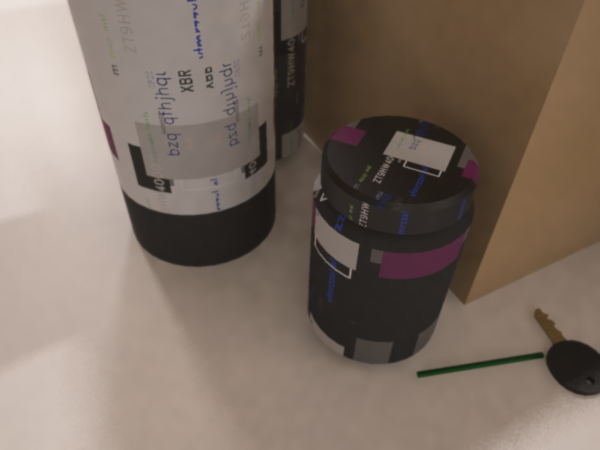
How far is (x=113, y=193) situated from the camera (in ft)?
1.095

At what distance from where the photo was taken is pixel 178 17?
0.194 meters

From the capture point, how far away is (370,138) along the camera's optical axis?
0.676 ft

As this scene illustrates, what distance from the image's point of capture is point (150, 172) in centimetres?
24.6

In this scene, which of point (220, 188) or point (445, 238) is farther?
point (220, 188)

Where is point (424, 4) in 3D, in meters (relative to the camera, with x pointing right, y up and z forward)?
(0.055, 0.098, 0.230)

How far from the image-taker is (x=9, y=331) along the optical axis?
0.257 meters

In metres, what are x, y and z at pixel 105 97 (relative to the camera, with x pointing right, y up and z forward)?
(-0.086, 0.056, 0.229)

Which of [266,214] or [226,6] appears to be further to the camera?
[266,214]

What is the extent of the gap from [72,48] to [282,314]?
0.362 meters

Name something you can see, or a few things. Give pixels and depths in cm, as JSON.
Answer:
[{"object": "key", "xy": [571, 360], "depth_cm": 24.9}]

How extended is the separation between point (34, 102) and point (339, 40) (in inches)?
10.19

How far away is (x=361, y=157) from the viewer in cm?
19.7

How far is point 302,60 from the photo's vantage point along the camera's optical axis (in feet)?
1.055

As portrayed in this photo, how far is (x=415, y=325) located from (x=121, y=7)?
0.570 feet

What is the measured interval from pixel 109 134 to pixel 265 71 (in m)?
0.081

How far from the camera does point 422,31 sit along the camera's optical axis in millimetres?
237
